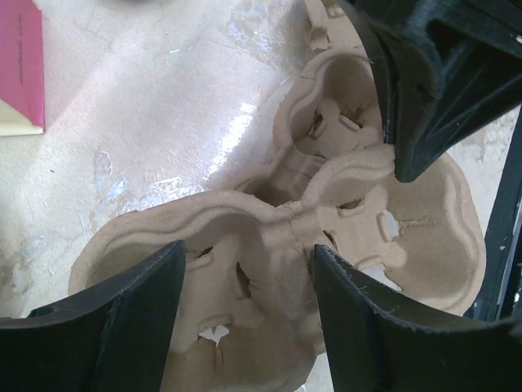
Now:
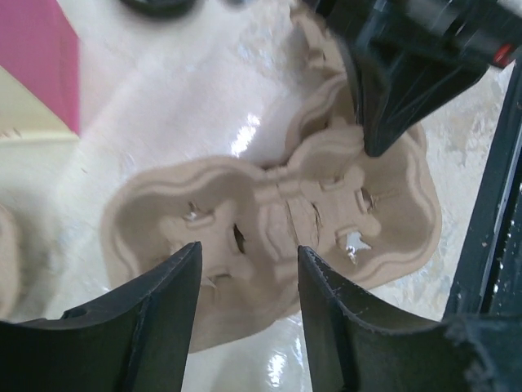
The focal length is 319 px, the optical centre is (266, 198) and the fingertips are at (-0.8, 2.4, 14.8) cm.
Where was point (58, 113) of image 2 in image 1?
[16, 105]
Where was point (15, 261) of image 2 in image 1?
out of view
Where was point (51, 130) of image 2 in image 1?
[10, 124]
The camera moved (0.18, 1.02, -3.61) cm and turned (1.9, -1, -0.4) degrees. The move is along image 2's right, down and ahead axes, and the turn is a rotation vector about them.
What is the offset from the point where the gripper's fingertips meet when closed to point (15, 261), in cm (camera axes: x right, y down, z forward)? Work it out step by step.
In image 1: out of view, so can't triangulate
Depth by eye: about 22.8 cm
Right of the camera: about -18.2 cm
Down from the camera: about 4.6 cm
Offset = (right, down, depth) - fingertips = (-18.2, 4.6, 22.8) - (-0.8, 2.4, 14.8) = (-17.4, 2.2, 8.0) cm
Is that point where the fingertips would close? no
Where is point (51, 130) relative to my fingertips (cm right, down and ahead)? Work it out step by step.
In image 1: (10, 124)
Lens distortion: small
Corrected for the turn = (10, 124) rotated by (-1.9, 1, 0.4) degrees = (21, 134)
Shift in x = 21 - 51 = -30 px
Pixels from centre = 21 - 266 = -245 px
Depth = (focal length * move right - pixels from centre * move ahead) / shift = (319 * 0.18 - (-245) * (-3.61)) / (-30) = (57.42 - 884.45) / (-30) = -827.03 / (-30) = 27.6 cm
Right of the camera: about -18.8 cm
Down from the camera: about -6.0 cm
Offset = (right, down, depth) - fingertips = (-18.8, -6.0, 27.6) - (-0.8, 2.4, 14.8) = (-18.0, -8.4, 12.8) cm
Is that point where the fingertips would close? no
